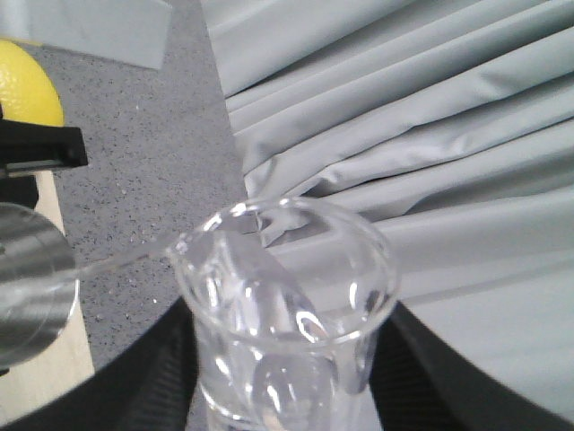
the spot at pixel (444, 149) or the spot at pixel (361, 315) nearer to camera spot at pixel (361, 315)
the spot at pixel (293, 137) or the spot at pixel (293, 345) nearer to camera spot at pixel (293, 345)
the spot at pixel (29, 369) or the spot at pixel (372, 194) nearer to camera spot at pixel (29, 369)
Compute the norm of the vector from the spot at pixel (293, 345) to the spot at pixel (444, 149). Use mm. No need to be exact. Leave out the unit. 492
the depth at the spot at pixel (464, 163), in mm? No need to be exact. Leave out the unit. 509
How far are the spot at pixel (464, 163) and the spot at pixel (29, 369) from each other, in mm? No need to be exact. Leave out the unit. 458
